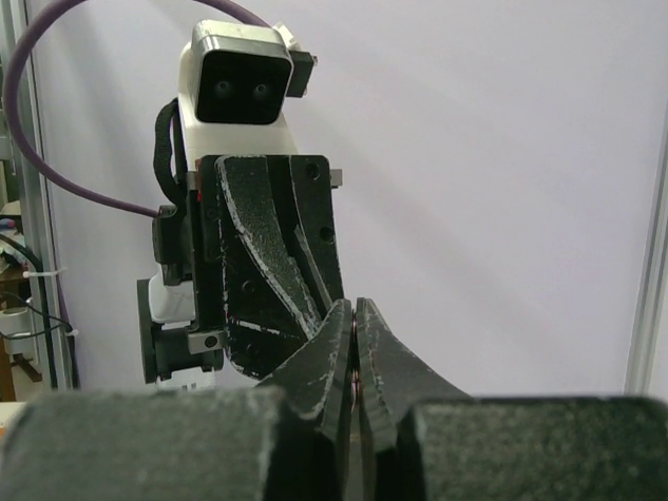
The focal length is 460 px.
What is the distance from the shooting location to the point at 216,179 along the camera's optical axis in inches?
8.25

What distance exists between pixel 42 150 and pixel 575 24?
0.81 meters

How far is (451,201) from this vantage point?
2.404 ft

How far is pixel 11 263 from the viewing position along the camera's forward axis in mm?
2263

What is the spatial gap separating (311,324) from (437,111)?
598mm

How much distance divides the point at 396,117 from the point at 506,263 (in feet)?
1.02

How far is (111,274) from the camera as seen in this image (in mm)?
683

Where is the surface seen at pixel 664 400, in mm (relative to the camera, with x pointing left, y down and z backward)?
(-616, 279, -806)

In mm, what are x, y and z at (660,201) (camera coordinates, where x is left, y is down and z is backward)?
(-573, -86, -764)

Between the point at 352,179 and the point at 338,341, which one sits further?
the point at 352,179

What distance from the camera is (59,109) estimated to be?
63.9cm

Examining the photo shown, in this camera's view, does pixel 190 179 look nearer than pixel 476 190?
Yes

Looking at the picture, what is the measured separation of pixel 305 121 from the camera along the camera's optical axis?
684 millimetres

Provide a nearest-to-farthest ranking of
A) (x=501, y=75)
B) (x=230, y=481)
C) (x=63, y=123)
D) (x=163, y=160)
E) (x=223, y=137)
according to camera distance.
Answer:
(x=230, y=481) → (x=223, y=137) → (x=163, y=160) → (x=63, y=123) → (x=501, y=75)

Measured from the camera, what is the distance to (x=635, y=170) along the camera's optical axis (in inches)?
29.74

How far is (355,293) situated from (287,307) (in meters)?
0.56

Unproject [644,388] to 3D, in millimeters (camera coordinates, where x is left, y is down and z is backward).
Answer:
(-596, 265, -834)

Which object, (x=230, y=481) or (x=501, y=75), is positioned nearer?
(x=230, y=481)

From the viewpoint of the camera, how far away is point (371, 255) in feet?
2.42

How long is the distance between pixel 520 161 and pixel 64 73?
0.68 meters

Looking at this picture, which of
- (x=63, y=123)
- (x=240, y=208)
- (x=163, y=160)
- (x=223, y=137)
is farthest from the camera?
(x=63, y=123)

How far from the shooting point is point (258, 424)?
32 millimetres

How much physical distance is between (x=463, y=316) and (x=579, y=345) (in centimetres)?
24.3
